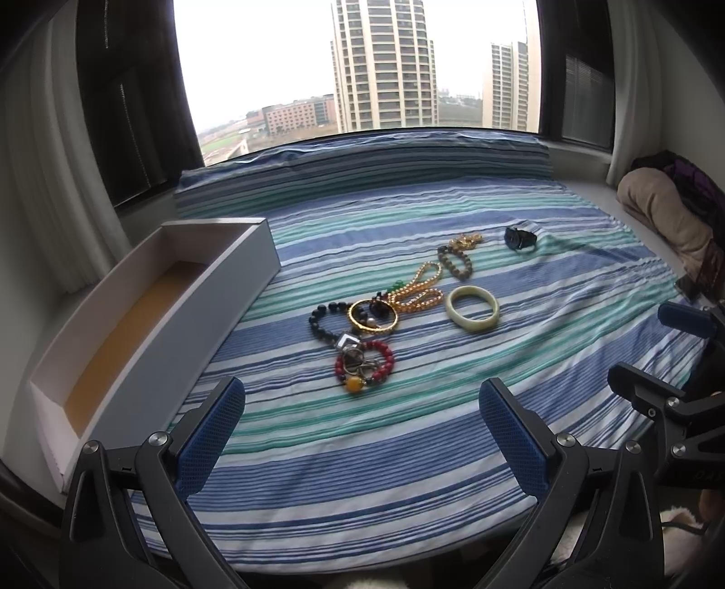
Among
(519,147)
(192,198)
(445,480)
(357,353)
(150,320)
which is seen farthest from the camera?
(519,147)

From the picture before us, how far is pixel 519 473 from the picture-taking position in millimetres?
69

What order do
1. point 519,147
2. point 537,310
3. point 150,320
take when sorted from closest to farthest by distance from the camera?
point 537,310 → point 150,320 → point 519,147

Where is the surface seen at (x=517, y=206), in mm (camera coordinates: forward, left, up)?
(598, -399, 238)

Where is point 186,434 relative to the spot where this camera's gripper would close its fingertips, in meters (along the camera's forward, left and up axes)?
(-0.060, 0.056, -0.009)

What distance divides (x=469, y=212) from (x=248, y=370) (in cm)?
55.0

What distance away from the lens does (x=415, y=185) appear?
716mm

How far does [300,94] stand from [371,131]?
25.7 cm

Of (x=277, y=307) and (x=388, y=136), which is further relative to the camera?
(x=388, y=136)

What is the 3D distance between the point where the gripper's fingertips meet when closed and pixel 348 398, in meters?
0.184

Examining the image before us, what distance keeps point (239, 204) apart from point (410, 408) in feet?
2.188

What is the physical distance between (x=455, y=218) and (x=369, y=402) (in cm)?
44.5

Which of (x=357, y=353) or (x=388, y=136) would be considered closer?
(x=357, y=353)

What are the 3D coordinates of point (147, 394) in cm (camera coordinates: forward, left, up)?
(24.2, 24.7, -10.9)

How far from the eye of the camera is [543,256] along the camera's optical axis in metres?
0.441

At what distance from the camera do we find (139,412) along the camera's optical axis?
0.229 metres

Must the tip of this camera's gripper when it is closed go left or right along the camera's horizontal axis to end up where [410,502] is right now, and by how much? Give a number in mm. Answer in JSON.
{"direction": "right", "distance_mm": 47}

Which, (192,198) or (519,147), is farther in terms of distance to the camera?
(519,147)

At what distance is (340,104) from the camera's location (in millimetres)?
719

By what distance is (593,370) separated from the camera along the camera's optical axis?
10.43 inches

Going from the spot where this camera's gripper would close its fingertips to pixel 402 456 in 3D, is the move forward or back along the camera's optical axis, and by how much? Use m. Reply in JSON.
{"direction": "forward", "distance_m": 0.112}

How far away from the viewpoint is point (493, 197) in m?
0.638

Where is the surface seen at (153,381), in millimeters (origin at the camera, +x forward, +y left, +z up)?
(251, 242, -95)

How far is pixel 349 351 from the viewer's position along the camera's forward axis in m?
0.325

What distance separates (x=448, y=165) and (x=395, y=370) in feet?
2.162

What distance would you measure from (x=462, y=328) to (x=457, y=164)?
592 mm

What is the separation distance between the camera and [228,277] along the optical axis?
363 millimetres
